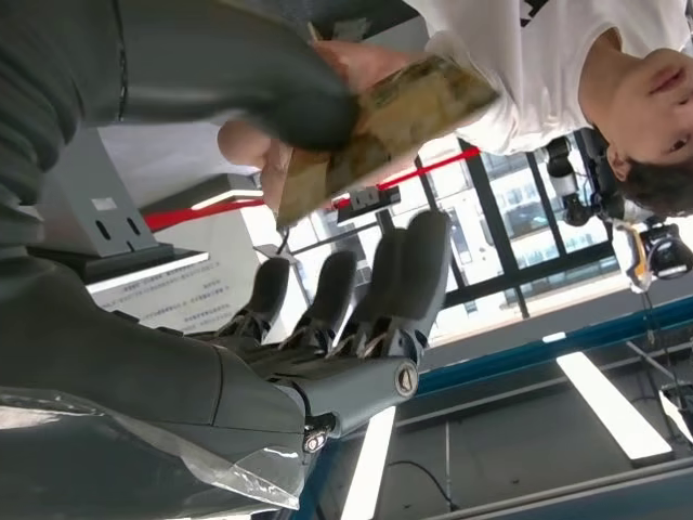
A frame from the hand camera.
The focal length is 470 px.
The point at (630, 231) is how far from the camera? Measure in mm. About 1824 mm
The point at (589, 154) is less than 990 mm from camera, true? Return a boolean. False
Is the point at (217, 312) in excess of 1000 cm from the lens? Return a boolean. False
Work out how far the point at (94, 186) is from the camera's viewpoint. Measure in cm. About 109.5 cm
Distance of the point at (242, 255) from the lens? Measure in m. About 5.096 m
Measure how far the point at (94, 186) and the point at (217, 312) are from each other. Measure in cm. About 421.7 cm
